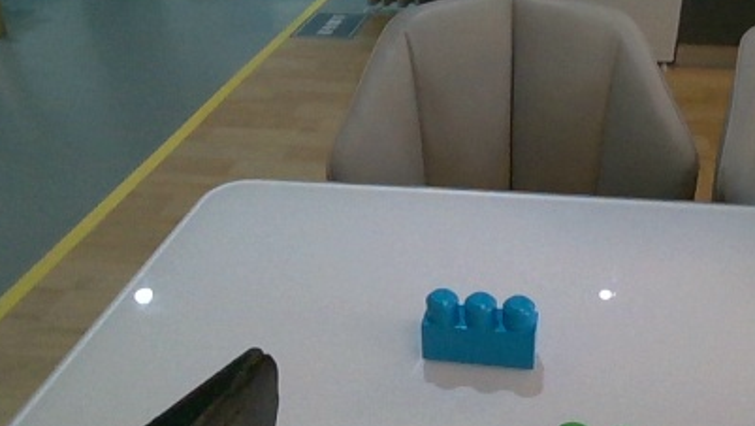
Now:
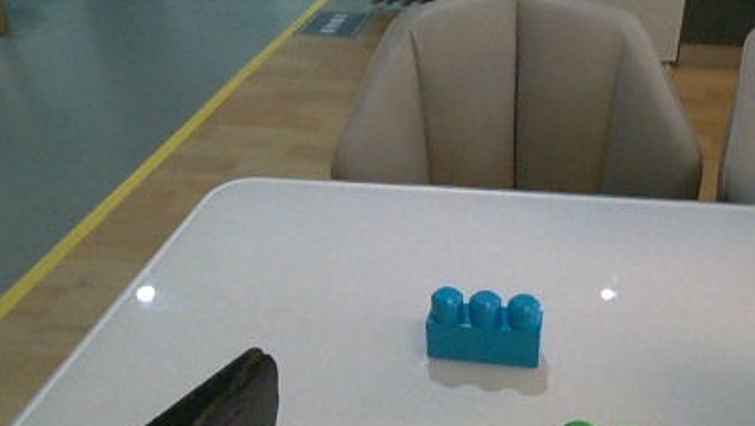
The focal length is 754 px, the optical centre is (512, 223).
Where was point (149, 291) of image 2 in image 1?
[146, 293]
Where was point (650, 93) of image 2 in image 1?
[646, 94]
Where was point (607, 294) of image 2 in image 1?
[604, 295]
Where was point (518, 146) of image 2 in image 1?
[514, 147]
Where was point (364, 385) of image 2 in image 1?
[360, 387]
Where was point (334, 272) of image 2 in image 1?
[330, 274]
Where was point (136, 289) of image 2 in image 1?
[133, 291]
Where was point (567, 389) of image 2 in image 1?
[562, 390]
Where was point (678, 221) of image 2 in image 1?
[674, 222]
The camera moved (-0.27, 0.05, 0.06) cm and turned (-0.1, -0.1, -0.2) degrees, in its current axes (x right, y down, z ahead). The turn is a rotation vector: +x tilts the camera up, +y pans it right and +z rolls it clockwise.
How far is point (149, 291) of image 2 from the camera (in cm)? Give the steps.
Same point in image 1: (146, 293)
Lens distortion: small
Without the rotation = (146, 293) rotated by (0.1, 0.1, 0.2) degrees = (147, 290)
Disparity in x = 147 - 149 = -2 px, too small to triangulate
Estimated depth ≈ 71.9 cm
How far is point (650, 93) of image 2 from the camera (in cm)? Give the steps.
Same point in image 1: (646, 94)
Lens distortion: small
Without the rotation = (646, 94) rotated by (0.1, 0.1, 0.2) degrees = (648, 93)
Disparity in x = 648 - 650 = -2 px, too small to triangulate
Estimated depth ≈ 93.6 cm
